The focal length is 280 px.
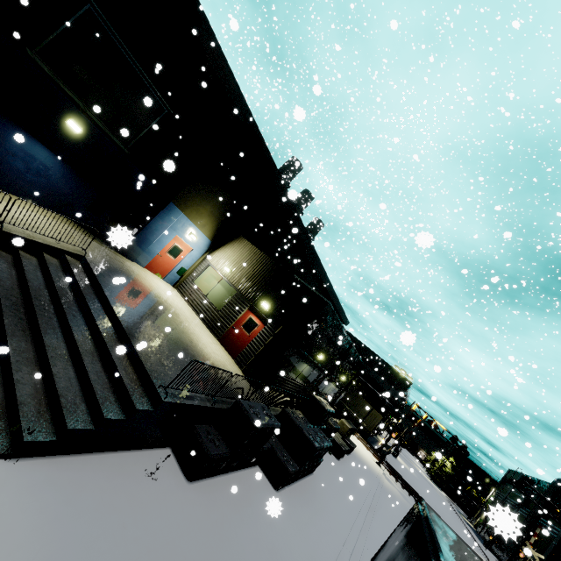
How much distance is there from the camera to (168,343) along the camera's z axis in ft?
29.5

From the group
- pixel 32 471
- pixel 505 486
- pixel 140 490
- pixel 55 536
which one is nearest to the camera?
pixel 55 536

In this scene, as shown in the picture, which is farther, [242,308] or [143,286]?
[242,308]

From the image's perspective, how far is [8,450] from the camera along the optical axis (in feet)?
13.3

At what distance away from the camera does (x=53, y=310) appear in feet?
23.5

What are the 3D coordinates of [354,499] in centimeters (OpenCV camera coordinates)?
(401, 1185, 1520)

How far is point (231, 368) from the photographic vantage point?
12.1 meters

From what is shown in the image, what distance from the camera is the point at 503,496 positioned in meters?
57.7

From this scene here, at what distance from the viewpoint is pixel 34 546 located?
3686 millimetres

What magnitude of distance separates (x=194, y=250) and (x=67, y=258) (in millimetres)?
7651

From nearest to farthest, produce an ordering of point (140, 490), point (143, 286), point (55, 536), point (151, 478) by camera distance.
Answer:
1. point (55, 536)
2. point (140, 490)
3. point (151, 478)
4. point (143, 286)

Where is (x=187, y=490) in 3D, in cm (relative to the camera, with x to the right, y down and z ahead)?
(-217, 489, 653)

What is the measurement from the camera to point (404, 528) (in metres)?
4.56

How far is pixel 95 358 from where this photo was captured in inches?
253

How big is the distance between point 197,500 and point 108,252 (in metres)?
10.2

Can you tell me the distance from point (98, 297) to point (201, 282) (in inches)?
323

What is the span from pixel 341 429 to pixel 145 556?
20982mm

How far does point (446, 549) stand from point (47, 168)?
14770mm

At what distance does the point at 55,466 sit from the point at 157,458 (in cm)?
236

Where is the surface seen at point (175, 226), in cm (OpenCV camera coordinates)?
(-555, -286, 1488)

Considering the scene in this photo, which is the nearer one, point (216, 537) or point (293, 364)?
point (216, 537)

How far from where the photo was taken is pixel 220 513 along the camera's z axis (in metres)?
6.75

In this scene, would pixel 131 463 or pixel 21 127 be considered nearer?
pixel 131 463
